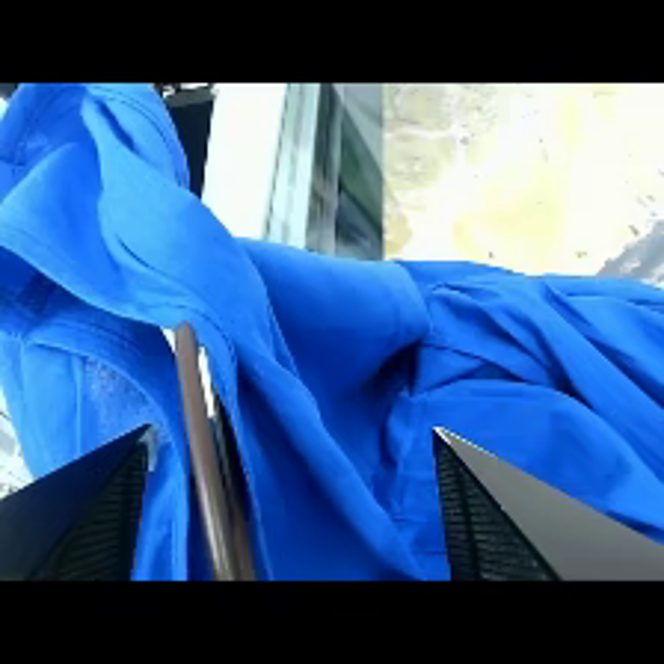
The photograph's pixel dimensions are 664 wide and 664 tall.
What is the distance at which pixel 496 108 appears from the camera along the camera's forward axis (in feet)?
2.127

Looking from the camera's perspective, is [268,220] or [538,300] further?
[268,220]

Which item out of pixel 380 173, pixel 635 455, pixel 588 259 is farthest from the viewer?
pixel 380 173

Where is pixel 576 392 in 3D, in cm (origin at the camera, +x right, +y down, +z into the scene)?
(15.0, 1.3, 35.6)

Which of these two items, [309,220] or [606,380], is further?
[309,220]

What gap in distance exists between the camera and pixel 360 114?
729mm

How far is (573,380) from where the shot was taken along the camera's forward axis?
352 mm

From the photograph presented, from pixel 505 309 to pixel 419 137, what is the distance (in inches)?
13.92

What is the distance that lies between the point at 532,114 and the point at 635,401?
378 mm

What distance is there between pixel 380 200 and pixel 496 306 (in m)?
0.272

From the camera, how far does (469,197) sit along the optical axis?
1.880 ft

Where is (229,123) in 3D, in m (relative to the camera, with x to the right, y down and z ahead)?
(-0.073, -0.303, 0.840)

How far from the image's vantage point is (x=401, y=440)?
38.7 cm

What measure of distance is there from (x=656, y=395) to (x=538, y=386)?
57 millimetres

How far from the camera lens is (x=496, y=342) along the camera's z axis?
0.377 m

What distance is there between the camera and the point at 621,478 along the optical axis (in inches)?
12.65

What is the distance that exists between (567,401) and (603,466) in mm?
37

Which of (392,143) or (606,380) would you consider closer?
(606,380)

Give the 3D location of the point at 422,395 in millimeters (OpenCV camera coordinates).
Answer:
(77, 16, 391)

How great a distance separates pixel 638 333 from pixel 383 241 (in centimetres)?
25.5

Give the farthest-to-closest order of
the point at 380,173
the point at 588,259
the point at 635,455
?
the point at 380,173 → the point at 588,259 → the point at 635,455

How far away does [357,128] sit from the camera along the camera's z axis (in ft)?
2.360

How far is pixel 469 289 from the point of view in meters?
0.396
